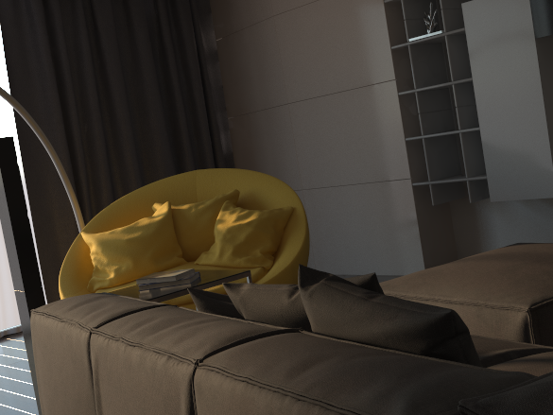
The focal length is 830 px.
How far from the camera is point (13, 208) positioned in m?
3.18

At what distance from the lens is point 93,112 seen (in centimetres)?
655

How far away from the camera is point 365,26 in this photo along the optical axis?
587 cm

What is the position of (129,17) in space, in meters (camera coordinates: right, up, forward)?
(-1.19, 1.55, 6.86)

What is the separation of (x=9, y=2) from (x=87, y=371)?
177 inches

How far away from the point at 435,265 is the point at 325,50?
1.79m

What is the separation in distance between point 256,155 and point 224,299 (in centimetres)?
491

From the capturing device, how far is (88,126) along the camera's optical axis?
658cm

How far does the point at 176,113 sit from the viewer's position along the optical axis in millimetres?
7140

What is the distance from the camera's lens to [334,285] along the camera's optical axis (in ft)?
5.78

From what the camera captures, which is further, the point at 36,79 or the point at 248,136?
the point at 248,136

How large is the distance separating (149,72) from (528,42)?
3241 millimetres

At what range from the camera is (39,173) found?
6.23 meters

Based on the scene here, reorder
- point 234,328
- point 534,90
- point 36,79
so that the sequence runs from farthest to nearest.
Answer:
point 36,79 > point 534,90 > point 234,328

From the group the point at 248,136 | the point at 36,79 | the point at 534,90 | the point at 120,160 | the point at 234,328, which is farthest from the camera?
the point at 248,136

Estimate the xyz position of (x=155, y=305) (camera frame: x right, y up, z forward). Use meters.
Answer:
(-0.35, -0.28, 2.43)

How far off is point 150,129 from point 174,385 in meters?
5.31

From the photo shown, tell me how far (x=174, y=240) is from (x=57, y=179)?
5.48 ft

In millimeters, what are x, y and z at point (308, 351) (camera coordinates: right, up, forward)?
(61, -270, 1562)

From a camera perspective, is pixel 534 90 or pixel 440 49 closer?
pixel 534 90

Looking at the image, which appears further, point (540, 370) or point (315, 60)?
point (315, 60)

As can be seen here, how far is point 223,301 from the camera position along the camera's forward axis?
236 cm

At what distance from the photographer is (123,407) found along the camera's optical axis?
2.09m
